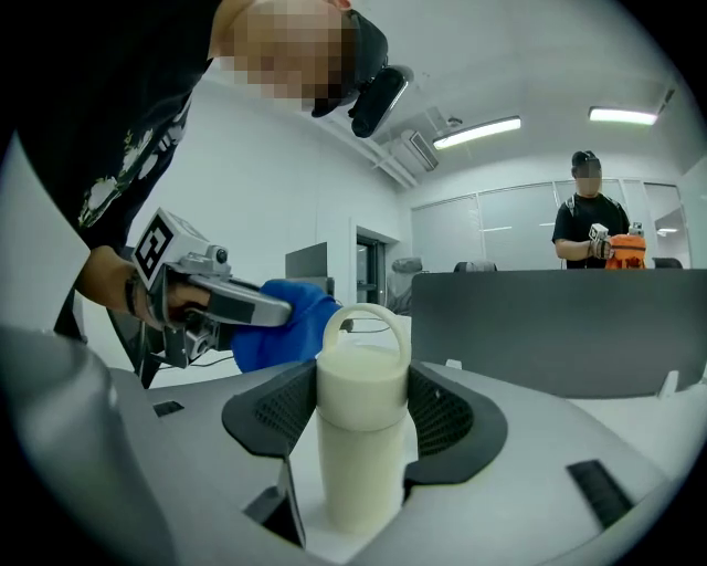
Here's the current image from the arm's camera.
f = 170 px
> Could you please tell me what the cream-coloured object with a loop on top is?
A bottle with a loop handle
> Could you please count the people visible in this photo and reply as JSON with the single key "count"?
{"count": 2}
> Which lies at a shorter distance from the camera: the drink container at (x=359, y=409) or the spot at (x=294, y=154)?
the drink container at (x=359, y=409)
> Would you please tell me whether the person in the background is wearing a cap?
Yes, the person in the background is wearing a dark cap.
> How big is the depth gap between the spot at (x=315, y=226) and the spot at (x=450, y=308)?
4.7 ft
